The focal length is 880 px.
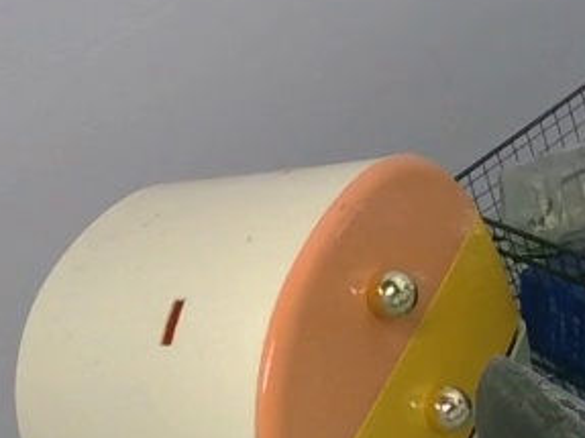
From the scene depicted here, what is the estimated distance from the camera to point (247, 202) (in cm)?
42.1

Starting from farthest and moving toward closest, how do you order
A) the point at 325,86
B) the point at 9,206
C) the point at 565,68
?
1. the point at 565,68
2. the point at 325,86
3. the point at 9,206

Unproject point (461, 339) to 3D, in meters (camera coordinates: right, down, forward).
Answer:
(0.086, 0.062, 0.451)

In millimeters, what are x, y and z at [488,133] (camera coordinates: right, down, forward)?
(168, -73, 772)

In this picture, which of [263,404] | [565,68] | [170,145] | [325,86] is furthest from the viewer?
[565,68]

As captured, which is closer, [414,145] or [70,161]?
[70,161]

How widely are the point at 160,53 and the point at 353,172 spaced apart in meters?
0.256

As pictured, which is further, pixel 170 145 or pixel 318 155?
pixel 318 155

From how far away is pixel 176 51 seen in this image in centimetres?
61.9

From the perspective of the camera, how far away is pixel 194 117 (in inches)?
25.06

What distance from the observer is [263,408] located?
339 mm

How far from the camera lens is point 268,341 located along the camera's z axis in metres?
0.346

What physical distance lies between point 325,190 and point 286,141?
0.283 meters

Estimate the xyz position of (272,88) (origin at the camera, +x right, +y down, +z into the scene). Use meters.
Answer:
(-0.016, -0.096, 0.662)

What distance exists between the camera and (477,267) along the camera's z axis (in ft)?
1.551

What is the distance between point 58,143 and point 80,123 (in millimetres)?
21

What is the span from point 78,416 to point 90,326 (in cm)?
4.3

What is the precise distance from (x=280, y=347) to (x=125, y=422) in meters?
0.092

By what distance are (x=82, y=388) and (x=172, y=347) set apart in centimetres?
6.2

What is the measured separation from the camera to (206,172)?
0.651 metres

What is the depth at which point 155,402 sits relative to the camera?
375 mm

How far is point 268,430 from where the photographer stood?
339mm

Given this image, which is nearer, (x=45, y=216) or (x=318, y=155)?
(x=45, y=216)
